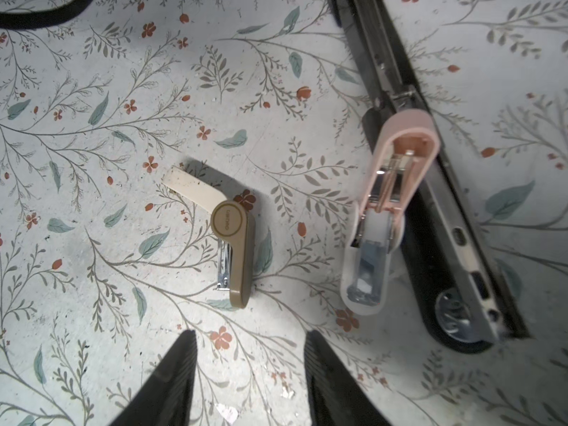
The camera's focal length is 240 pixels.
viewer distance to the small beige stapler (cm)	16
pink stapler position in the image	<387, 221>
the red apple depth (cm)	Not in frame.
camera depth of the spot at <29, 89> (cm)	22
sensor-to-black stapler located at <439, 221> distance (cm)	14
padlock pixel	Not in the image.
